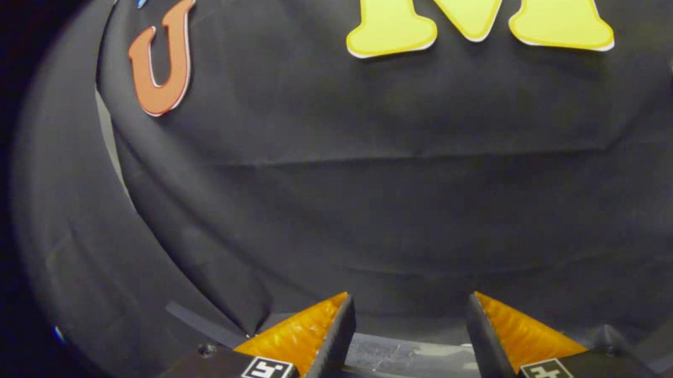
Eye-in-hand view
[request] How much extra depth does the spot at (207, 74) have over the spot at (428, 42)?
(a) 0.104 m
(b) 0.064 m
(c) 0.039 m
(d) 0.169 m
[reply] d
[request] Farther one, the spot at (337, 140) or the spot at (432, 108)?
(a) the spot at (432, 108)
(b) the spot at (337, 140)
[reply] b
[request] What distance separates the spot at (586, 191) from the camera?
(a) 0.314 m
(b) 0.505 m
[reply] a
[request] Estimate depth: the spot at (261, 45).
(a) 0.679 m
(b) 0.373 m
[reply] b
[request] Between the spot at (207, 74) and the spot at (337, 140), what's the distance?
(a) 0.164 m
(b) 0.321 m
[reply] b
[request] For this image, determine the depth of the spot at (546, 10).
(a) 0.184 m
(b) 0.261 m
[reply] a
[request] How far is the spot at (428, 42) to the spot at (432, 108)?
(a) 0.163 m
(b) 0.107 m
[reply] b
